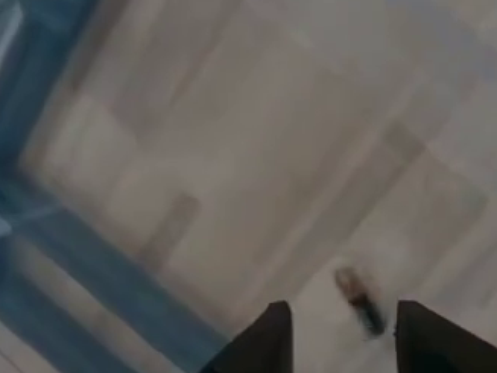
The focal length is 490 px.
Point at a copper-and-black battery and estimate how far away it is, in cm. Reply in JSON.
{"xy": [353, 288], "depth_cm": 24.8}
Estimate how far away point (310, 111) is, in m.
0.237
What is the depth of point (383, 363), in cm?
25.1
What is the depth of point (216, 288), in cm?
26.5
